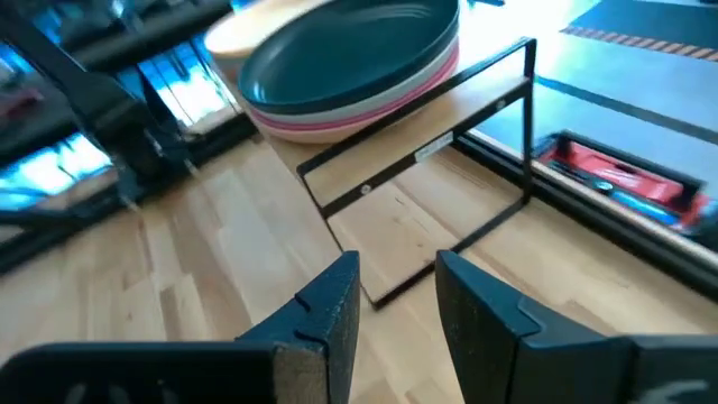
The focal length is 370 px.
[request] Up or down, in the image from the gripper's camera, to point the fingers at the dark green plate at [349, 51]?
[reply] up
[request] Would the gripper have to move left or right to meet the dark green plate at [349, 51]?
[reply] left
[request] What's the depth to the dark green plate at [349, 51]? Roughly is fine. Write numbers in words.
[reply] thirty-four centimetres
